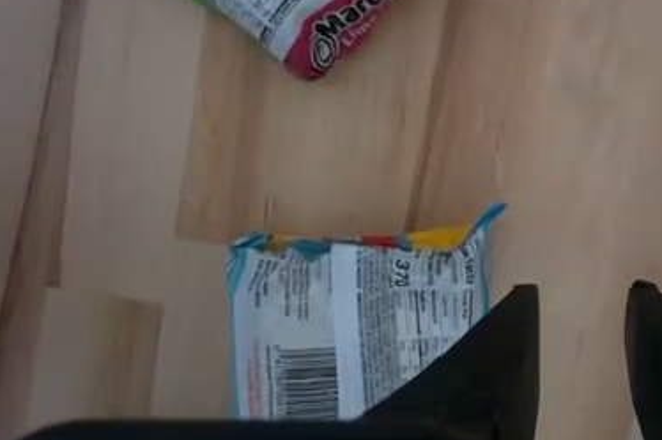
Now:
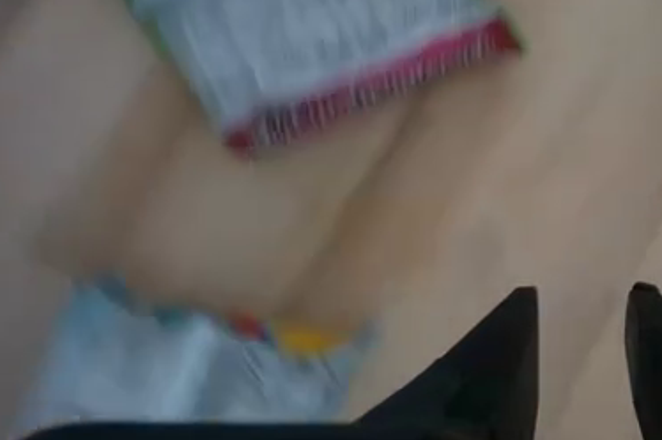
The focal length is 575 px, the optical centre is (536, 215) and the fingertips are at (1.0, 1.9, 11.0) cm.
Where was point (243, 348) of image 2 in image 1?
[385, 259]
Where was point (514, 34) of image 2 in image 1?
out of view
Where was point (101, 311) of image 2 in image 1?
[256, 262]
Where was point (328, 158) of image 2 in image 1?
[394, 54]
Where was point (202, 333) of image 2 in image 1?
[345, 256]
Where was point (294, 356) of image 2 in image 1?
[433, 252]
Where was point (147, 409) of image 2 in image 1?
[323, 331]
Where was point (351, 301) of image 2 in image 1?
[470, 186]
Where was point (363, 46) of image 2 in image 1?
out of view
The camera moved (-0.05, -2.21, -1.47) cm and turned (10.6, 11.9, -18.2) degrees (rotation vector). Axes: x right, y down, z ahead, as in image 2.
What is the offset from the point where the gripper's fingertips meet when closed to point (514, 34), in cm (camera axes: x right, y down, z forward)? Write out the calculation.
Match in image 1: out of view, so can't triangulate
Estimated depth ≈ 25.5 cm
Right of the camera = (x - centre x) · depth / focal length = (514 - 536) · 25.5 / 575 = -1.0 cm
Down from the camera = (y - centre y) · depth / focal length = (34 - 215) · 25.5 / 575 = -8.0 cm
From the fingertips = (right, down, depth) - fingertips = (-1.0, -8.0, 25.5) - (1.0, 1.9, 11.0) = (-2.0, -9.9, 14.5) cm
Would closing now pinch that exact spot? no
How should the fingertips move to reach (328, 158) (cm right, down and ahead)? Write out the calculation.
Match in image 1: (394, 54)
Lens distortion: small
With the camera's turn undone = (394, 54) rotated by (-10.6, -11.9, 18.2) degrees = (313, 100)
Parallax in y = 100 - 158 = -58 px
Pixels from centre = 100 - 215 = -115 px
Depth = (focal length · move down - pixels from centre · move ahead) / parallax = (575 · (-2.21) - (-115) · (-1.47)) / (-58) = (-1270.75 - 169.05) / (-58) = -1439.8 / (-58) = 24.8 cm
Right of the camera = (x - centre x) · depth / focal length = (328 - 536) · 24.8 / 575 = -9.0 cm
Down from the camera = (y - centre y) · depth / focal length = (158 - 215) · 24.8 / 575 = -2.5 cm
From the fingertips = (right, down, depth) - fingertips = (-9.0, -2.5, 24.8) - (1.0, 1.9, 11.0) = (-10.0, -4.4, 13.8) cm
Would closing now pinch that exact spot? no
